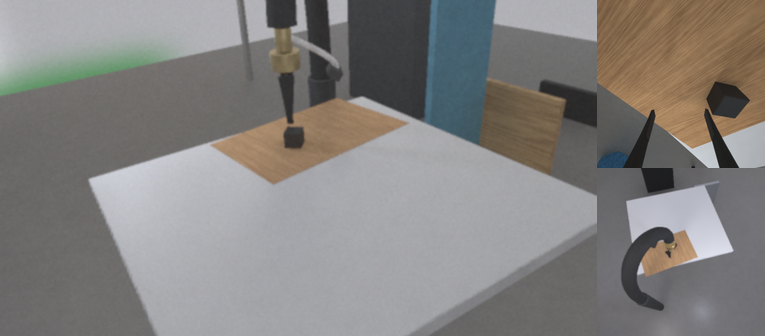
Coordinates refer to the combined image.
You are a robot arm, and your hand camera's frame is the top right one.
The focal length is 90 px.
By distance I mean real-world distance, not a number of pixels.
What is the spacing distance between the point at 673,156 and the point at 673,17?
9.595 ft

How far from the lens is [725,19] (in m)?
0.114

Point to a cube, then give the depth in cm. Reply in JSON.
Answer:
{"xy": [726, 100], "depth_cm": 12.9}

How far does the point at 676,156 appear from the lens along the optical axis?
2.309 m

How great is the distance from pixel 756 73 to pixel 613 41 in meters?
0.224

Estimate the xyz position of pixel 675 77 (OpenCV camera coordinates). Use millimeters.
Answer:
(-10, -11, 154)

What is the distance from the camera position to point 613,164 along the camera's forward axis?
6.270 feet

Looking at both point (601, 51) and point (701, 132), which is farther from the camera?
point (701, 132)

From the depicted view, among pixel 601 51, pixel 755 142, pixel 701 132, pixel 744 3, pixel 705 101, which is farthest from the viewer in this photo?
pixel 755 142

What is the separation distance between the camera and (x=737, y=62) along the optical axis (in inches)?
5.64

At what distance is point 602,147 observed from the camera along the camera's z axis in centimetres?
199.9

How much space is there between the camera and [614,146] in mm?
1984

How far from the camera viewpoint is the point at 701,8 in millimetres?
108

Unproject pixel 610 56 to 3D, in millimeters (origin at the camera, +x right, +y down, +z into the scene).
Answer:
(-104, -41, 134)

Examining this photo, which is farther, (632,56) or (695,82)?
(695,82)

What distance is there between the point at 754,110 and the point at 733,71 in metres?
0.120

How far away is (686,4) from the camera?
0.348 feet

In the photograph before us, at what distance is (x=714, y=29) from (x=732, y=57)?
0.051 m
